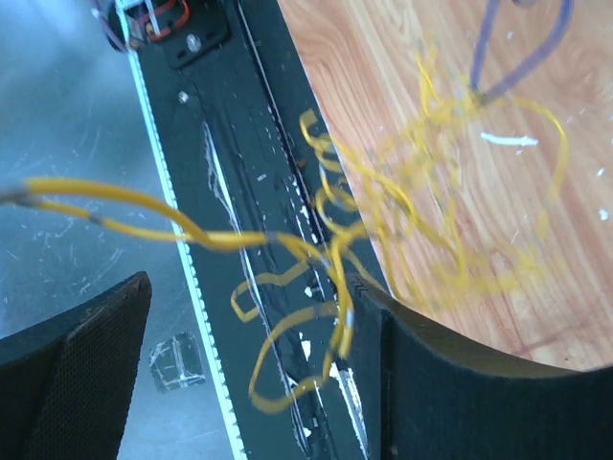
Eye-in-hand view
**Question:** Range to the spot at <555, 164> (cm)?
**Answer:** I'd estimate 27.9 centimeters.

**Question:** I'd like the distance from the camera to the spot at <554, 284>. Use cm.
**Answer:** Depth: 27.3 centimeters.

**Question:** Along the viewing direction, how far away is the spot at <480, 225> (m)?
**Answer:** Close to 0.291 meters.

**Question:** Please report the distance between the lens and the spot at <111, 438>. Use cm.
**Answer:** Looks like 10.3 centimeters.

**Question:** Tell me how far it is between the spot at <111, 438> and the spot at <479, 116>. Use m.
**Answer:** Around 0.291 meters, point to point.

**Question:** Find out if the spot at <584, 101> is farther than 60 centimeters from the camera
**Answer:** Nope.

